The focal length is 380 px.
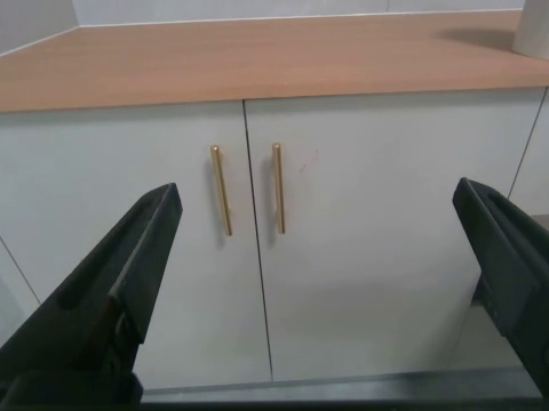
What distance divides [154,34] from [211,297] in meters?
0.544

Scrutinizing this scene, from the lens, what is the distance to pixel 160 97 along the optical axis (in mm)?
455

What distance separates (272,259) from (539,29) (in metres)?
0.510

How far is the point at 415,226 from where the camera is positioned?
59.5cm

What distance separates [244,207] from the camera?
55.8cm

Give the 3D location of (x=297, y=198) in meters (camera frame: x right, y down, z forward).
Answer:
(0.034, -0.011, 0.554)

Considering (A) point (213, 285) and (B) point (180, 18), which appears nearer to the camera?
(A) point (213, 285)

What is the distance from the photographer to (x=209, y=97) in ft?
1.497

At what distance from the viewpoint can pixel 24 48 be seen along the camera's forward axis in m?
0.694

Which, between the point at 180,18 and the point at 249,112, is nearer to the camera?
the point at 249,112

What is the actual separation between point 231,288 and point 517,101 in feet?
1.701

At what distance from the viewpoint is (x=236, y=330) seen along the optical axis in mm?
721

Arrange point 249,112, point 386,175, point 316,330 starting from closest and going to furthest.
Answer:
point 249,112 → point 386,175 → point 316,330

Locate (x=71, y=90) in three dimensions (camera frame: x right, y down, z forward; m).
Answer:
(-0.238, -0.135, 0.450)

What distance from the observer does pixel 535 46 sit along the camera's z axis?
0.506 m

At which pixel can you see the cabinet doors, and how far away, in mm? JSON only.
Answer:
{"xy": [247, 228], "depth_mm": 582}

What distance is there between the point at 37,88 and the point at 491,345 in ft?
3.071

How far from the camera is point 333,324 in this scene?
724 mm
